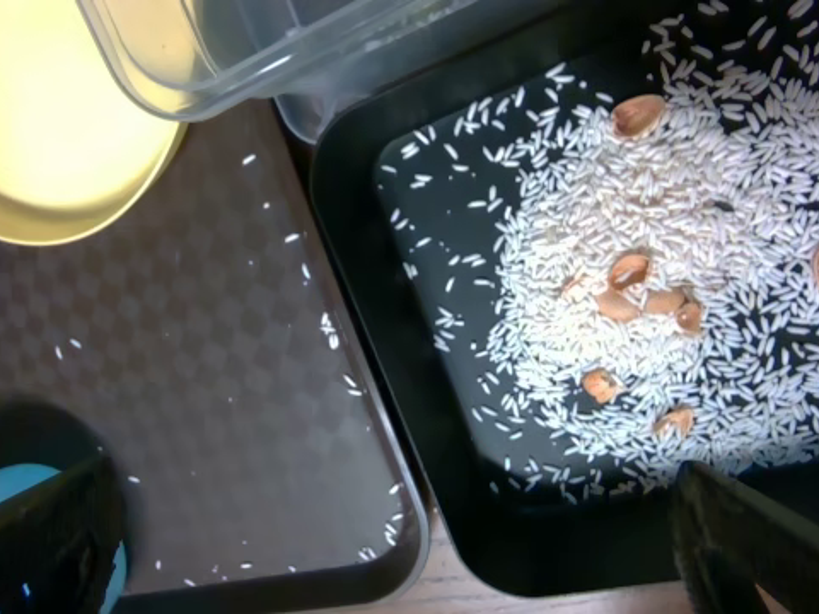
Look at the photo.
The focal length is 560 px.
In the end effector's own frame, reaching the yellow plate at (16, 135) takes a move of 6.9 inches left, 1.4 inches up and 7.6 inches forward.
The left/right displacement of the black tray at (540, 548) relative to the tool tip is 2.4 inches right.
The camera depth at the black tray at (540, 548) is 8.7 inches.
In the eye-in-hand camera, the up/down gap between the gripper's aim and the black tray at (540, 548) is 4.3 inches down.
